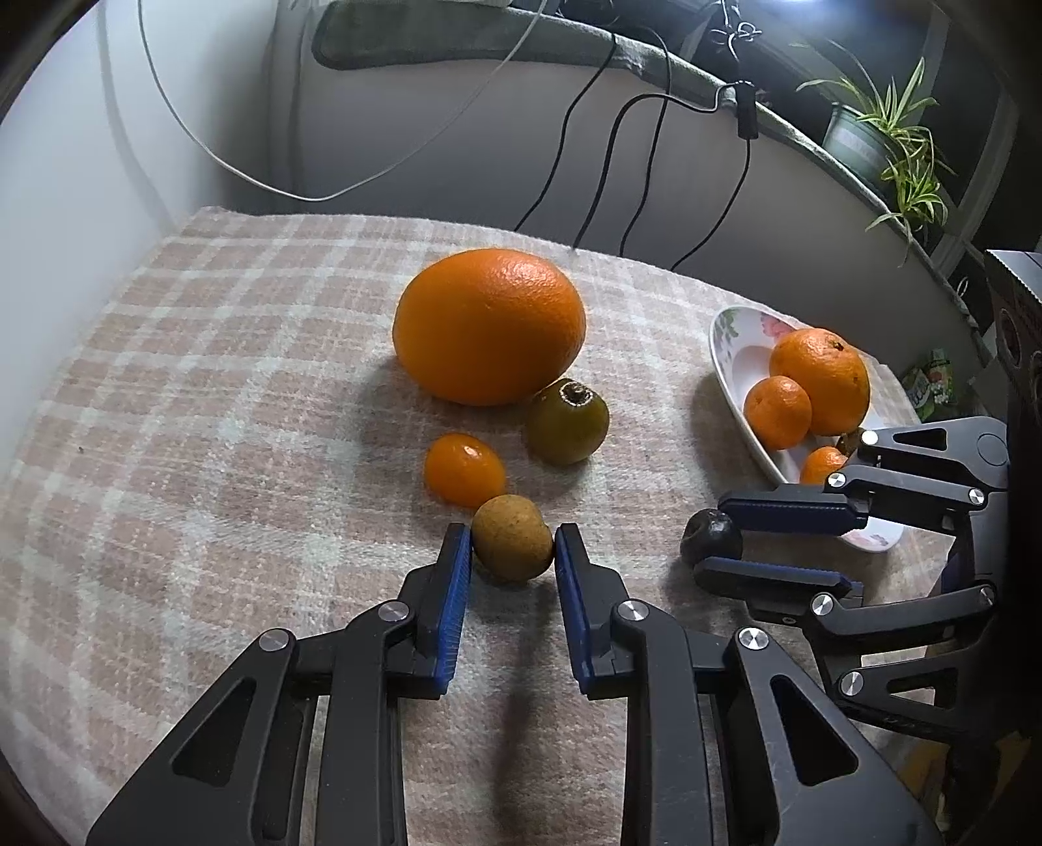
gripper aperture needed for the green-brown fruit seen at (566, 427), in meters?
0.030 meters wide.

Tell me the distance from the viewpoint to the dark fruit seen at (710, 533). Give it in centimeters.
Looks like 12.8 centimeters.

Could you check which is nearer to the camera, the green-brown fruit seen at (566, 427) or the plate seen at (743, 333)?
The green-brown fruit.

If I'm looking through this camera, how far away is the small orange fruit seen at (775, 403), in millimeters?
I'd estimate 166 millimeters.

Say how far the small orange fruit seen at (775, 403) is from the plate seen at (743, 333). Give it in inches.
Best guess: 2.9 inches.

